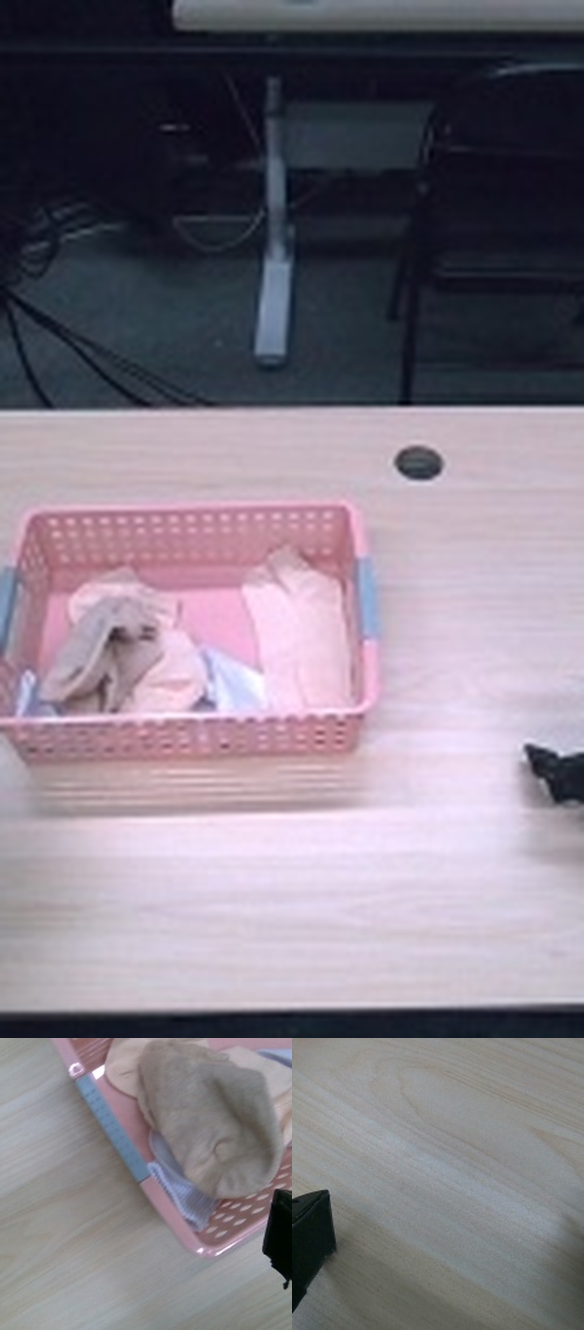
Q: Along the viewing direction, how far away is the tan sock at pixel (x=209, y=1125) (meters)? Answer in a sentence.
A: The picture puts the tan sock at pixel (x=209, y=1125) at a depth of 0.222 m.
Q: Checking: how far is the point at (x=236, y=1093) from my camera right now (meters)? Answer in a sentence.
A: The distance from the camera to the point at (x=236, y=1093) is 0.199 m.
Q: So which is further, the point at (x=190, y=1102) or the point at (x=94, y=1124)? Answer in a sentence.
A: Checking the point at (x=190, y=1102) against the point at (x=94, y=1124), the farther from the camera turns out to be the point at (x=94, y=1124).
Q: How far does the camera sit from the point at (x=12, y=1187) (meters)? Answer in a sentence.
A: From the lens, the point at (x=12, y=1187) is about 0.251 m away.
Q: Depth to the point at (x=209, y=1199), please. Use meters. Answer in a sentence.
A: The point at (x=209, y=1199) sits 0.252 m from the camera.
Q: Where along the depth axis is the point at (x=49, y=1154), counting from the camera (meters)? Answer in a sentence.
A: The point at (x=49, y=1154) appears at a camera distance of 0.257 m.
